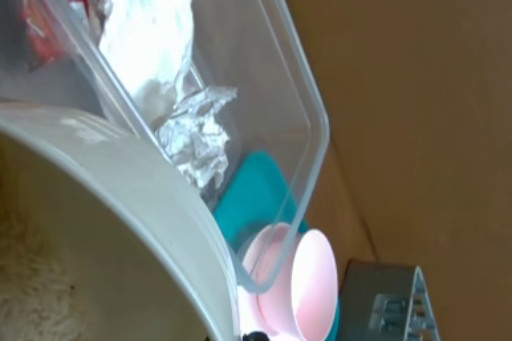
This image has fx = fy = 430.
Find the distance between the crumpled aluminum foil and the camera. Somewhere near 29.6 cm.
